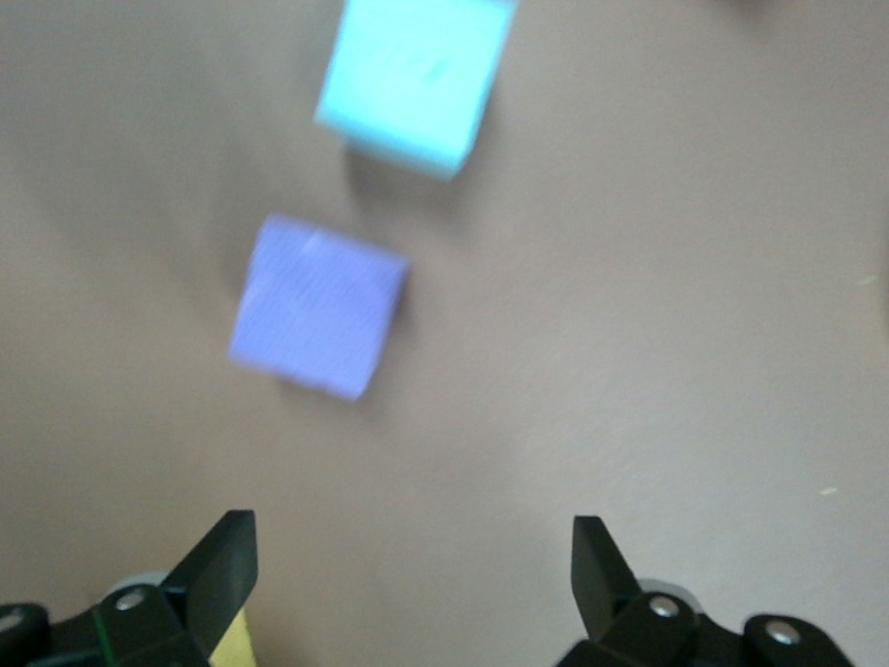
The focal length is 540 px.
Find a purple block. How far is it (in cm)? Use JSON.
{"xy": [318, 303], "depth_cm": 21.9}
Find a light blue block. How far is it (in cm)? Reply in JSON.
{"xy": [414, 81], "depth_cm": 20.5}
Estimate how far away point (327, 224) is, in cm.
27.2
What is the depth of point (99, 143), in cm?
26.1
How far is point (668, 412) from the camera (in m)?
0.295
